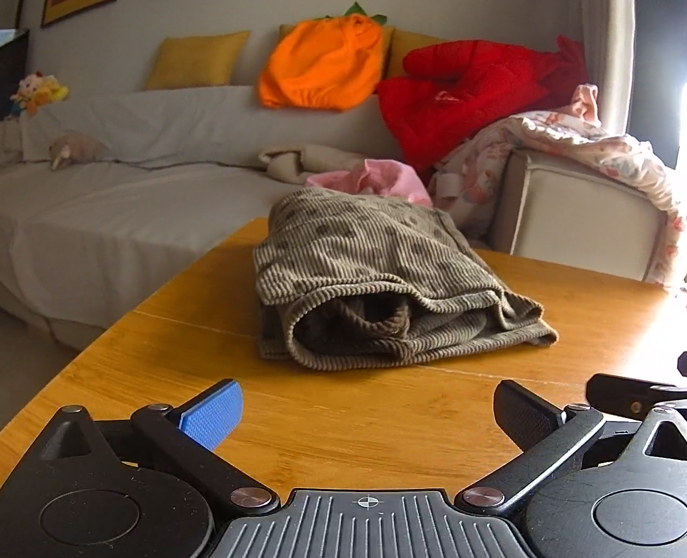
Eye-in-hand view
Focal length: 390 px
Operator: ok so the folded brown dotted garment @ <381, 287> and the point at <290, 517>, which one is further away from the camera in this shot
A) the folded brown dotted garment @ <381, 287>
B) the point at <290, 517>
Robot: A
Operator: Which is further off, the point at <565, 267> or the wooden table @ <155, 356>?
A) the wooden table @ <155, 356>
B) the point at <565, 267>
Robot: B
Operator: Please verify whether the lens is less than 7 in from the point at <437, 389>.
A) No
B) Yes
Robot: A
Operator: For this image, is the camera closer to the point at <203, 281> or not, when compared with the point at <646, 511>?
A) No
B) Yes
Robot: A
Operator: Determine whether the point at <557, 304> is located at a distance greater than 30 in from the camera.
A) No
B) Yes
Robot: A
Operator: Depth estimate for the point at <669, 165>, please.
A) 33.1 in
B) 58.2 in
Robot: A
